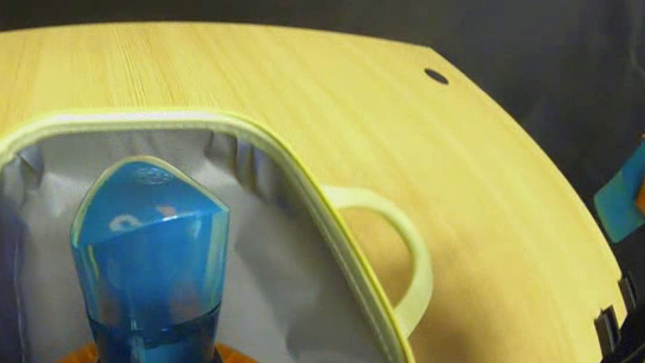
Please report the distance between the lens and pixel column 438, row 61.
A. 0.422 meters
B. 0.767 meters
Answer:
B
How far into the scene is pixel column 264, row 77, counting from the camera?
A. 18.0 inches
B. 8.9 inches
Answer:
A
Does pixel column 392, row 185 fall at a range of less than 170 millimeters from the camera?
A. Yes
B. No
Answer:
B
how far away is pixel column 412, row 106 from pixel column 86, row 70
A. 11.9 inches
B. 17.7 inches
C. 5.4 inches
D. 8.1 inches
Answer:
B
